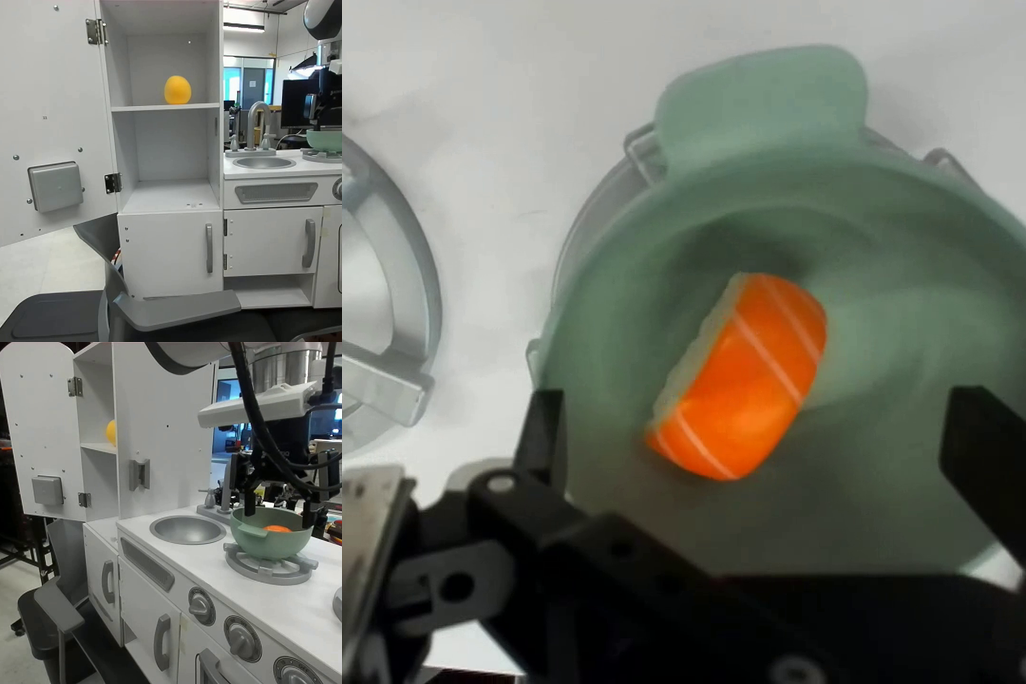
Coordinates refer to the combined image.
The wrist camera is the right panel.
the tab handle at (763,109), width
(Unit: cm) Leave out the unit.
1.6

Looking at this picture, how long is the tab handle at (763,109) in cm? Leave out the unit.
3.8

Find the distance between the tab handle at (763,109) and the camera. (Unit: cm) Leave out the unit.
12.4

